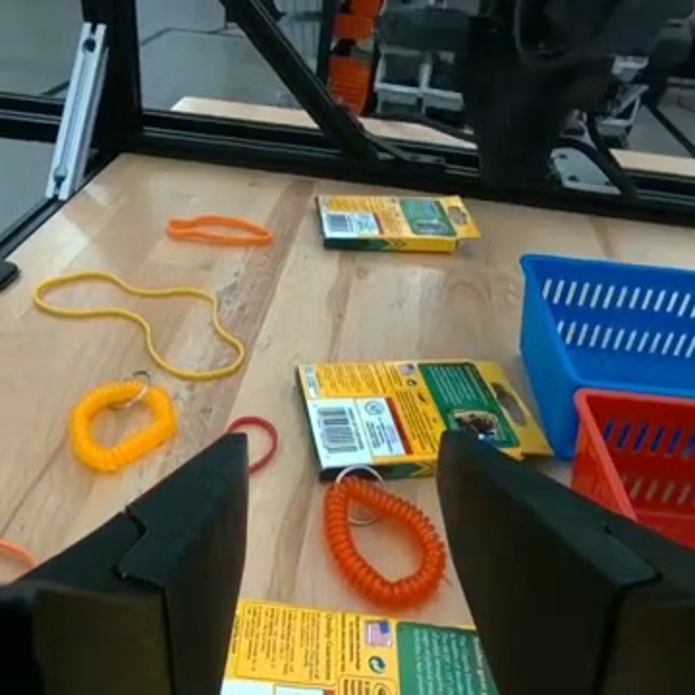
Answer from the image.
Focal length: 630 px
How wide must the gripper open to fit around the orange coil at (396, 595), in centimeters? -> Around 5.0 cm
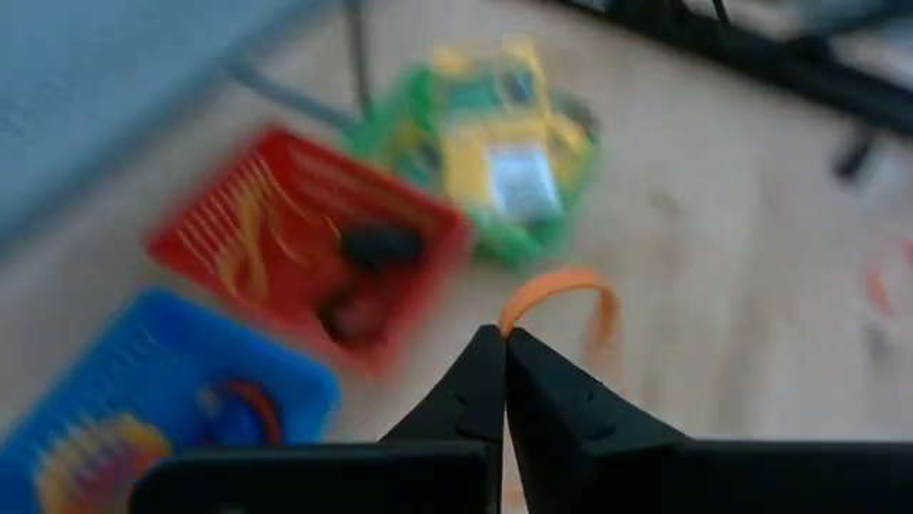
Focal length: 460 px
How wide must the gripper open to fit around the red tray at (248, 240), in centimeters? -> Around 15.1 cm
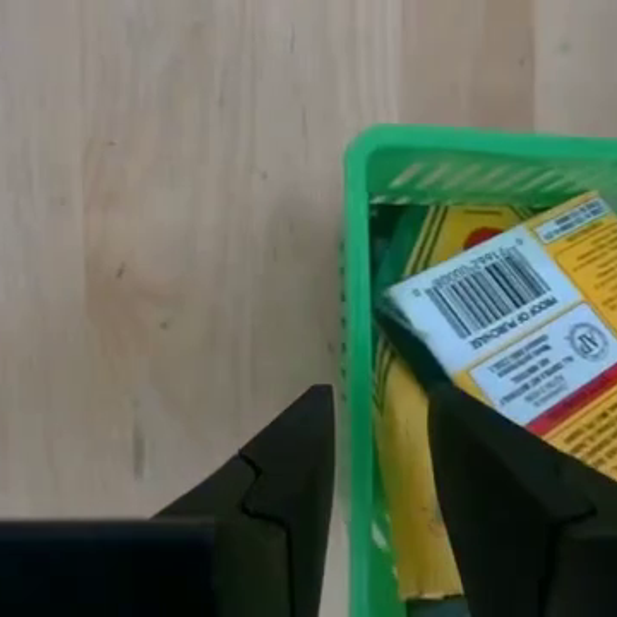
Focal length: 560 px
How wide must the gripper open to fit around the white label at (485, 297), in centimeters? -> Around 2.1 cm
